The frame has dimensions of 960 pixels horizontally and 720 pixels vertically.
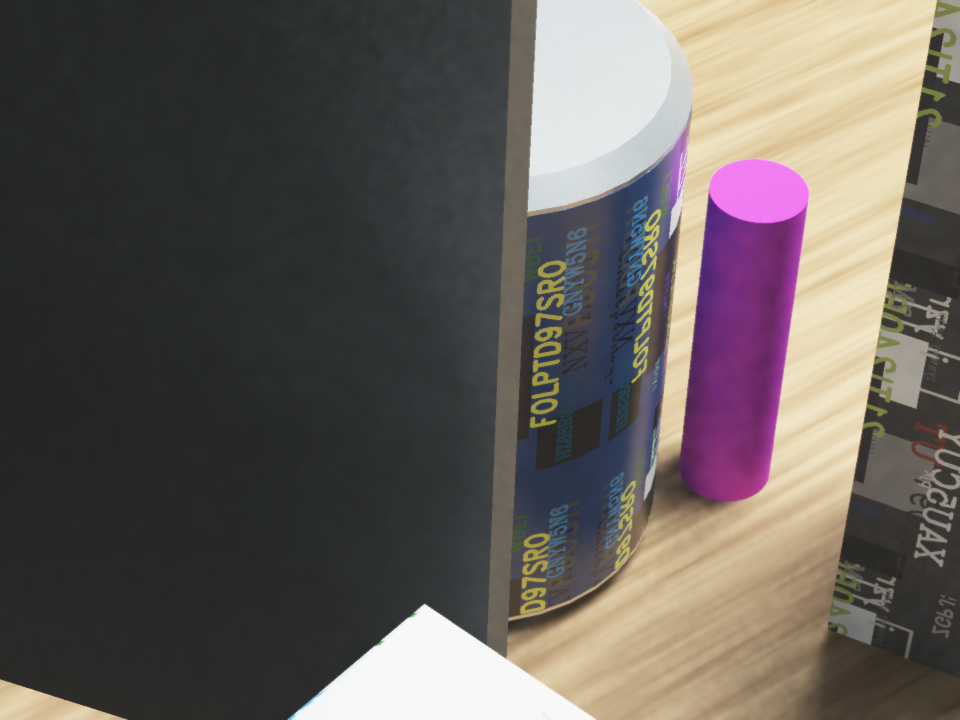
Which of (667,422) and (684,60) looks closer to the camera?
(684,60)

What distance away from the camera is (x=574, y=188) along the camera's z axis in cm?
43.1

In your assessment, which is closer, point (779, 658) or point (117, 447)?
point (117, 447)

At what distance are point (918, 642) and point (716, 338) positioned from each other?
0.227ft

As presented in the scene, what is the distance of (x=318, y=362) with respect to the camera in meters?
0.292

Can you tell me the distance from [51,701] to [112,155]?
0.742ft

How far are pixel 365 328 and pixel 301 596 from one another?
4.8cm

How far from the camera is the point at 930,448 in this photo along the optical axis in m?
0.462

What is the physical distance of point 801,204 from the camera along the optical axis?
48.2 cm

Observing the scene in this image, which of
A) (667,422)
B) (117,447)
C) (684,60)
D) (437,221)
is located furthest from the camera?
(667,422)

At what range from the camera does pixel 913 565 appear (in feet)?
1.582

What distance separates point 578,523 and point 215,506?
0.593 ft

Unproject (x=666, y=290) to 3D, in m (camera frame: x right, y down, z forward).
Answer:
(0.034, -0.013, 0.471)

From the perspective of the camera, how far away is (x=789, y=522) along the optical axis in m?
0.525

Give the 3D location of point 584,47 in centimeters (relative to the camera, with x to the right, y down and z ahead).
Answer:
(1.8, -5.5, 45.6)

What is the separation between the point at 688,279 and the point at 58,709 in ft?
0.578

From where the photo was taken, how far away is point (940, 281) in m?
0.437

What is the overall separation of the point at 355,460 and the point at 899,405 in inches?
7.15

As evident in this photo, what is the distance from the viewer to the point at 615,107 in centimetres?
44.4

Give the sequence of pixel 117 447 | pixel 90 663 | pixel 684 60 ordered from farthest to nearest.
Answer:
pixel 684 60, pixel 90 663, pixel 117 447

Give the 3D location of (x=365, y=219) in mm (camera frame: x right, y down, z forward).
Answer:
(-12, -15, 275)

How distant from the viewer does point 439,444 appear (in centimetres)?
29.3
